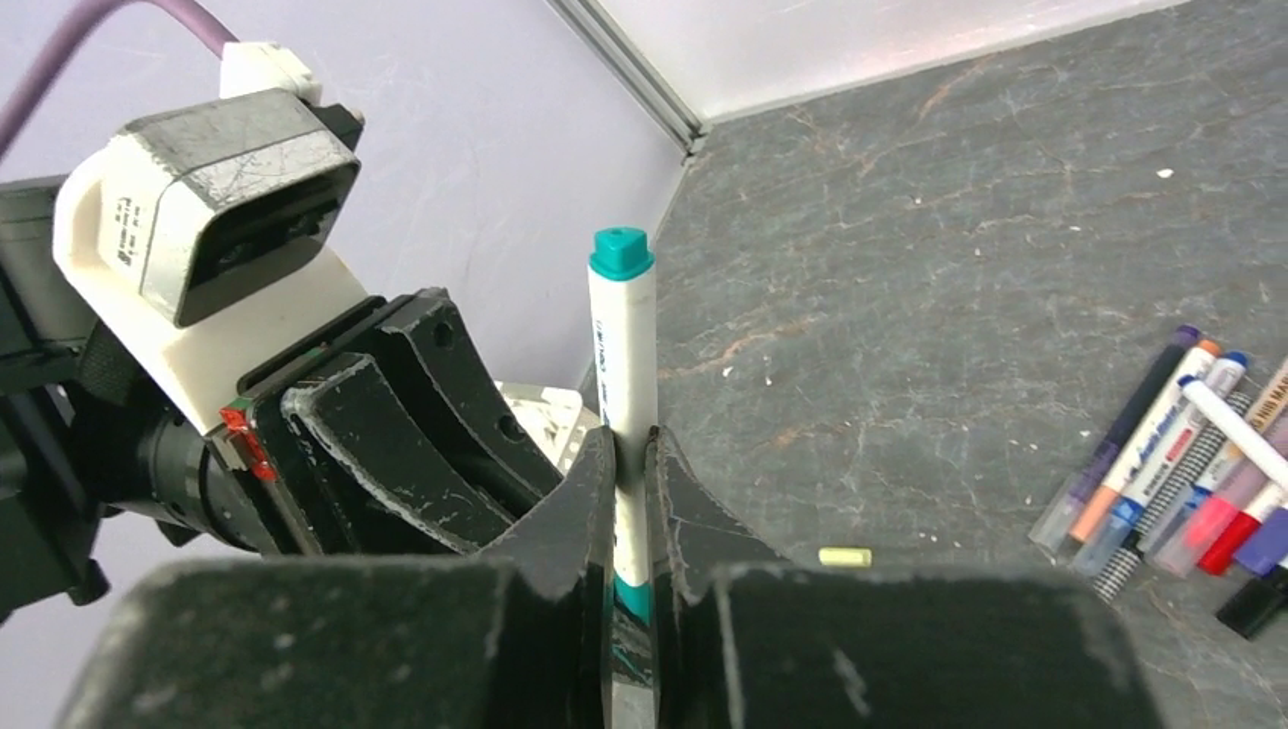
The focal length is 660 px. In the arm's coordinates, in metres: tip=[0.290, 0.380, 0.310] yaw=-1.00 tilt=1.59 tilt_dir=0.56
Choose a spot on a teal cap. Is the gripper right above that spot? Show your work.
Teal cap: pixel (623, 257)
Spot straight below the gripper: (633, 440)
Error right in the picture ≈ 0.025 m
Error up in the picture ≈ 0.015 m
Picture right, in the arm's axes = (cos(yaw), sin(yaw)) = (cos(-1.00), sin(-1.00)) = (0.540, -0.841)
Picture up, in the arm's axes = (-sin(yaw), cos(yaw)) = (0.841, 0.540)
Move = error right × picture right + error up × picture up = 0.025 × (0.540, -0.841) + 0.015 × (0.841, 0.540) = (0.026, -0.013) m
Goal = tip + move = (0.290, 0.380) + (0.026, -0.013) = (0.316, 0.367) m
Distance to move = √(0.026² + (-0.013)²) = 0.029 m
Lined up (within 0.02 m)? 0.029 ≥ 0.02, so no
